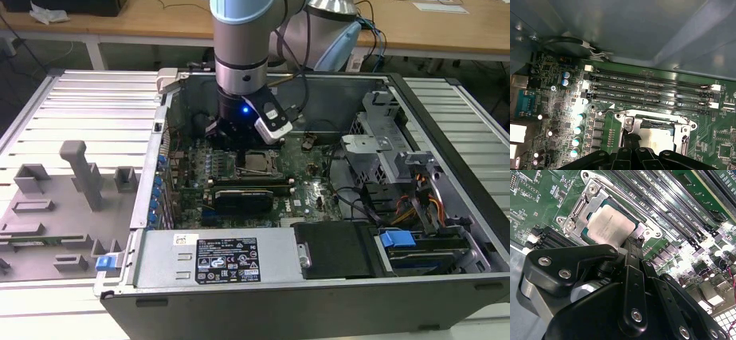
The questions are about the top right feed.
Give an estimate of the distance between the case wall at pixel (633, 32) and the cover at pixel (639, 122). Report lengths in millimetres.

104

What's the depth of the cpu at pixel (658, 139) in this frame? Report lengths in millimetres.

166

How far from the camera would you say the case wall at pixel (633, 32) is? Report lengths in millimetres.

97

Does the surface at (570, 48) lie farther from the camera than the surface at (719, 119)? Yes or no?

No.

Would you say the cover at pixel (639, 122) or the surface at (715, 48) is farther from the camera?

cover at pixel (639, 122)

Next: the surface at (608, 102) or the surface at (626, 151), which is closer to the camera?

surface at (626, 151)

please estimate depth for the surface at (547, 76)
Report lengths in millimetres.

169

